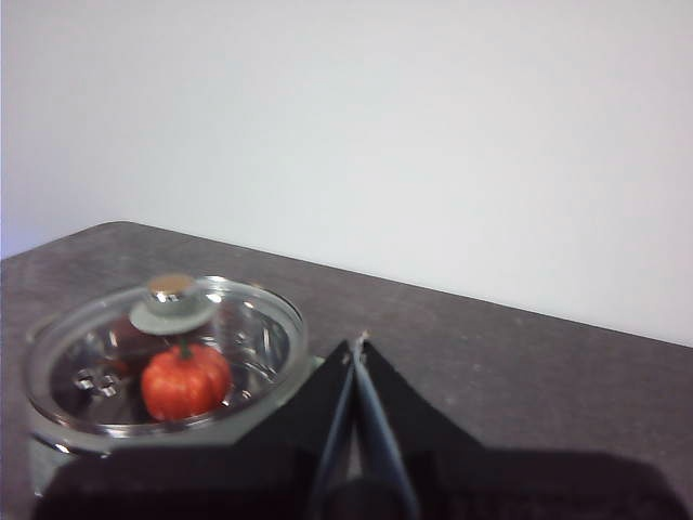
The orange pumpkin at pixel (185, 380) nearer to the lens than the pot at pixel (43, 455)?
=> No.
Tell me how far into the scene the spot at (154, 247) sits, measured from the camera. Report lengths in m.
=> 0.974 metres.
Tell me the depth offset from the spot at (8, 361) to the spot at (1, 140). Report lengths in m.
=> 0.498 metres.
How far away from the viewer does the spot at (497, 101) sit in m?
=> 0.716 metres.
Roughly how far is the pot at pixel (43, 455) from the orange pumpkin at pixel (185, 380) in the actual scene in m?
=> 0.121 metres.
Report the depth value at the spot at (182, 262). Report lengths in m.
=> 0.916 metres.
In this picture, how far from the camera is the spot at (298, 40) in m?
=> 0.791 metres.
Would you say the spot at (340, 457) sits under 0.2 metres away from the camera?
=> Yes.
